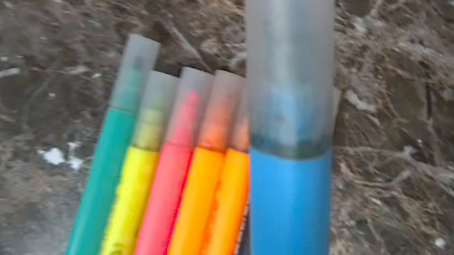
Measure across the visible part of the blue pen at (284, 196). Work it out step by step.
Real span ~ 1.4 cm
Opposite edges: (250, 196), (330, 196)
Apparent span = 330 - 250 = 80 px
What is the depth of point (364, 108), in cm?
21.3
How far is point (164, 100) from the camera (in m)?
0.216
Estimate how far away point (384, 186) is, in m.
0.206
